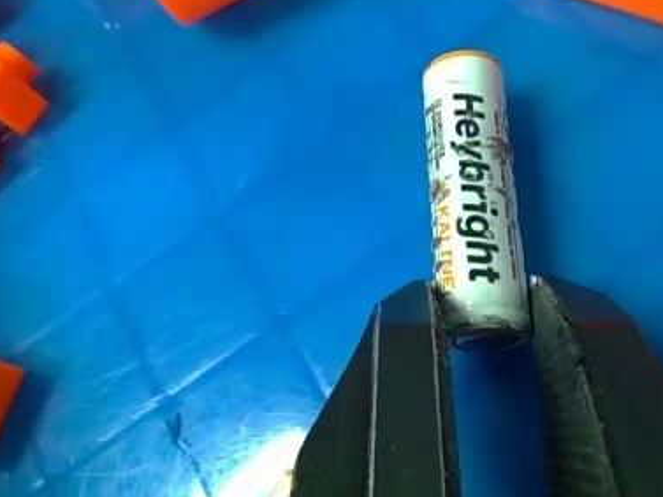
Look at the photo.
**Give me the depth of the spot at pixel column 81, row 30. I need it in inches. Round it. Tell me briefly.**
7 inches, roughly.

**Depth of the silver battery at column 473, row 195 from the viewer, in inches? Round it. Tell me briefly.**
Roughly 4 inches.

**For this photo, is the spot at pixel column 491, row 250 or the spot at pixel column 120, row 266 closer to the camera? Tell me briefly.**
The spot at pixel column 491, row 250 is nearer.

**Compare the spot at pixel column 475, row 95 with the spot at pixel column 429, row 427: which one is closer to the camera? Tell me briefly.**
The spot at pixel column 429, row 427 is in front.

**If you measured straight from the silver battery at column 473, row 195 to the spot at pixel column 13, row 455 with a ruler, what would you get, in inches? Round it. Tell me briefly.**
Somewhere around 4 inches.

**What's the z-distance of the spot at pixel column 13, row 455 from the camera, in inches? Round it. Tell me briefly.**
5 inches, roughly.

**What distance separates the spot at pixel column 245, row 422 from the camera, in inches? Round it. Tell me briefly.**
Approximately 5 inches.

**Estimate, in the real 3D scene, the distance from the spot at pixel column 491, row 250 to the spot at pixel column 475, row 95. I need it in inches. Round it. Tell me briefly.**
It's about 1 inch.

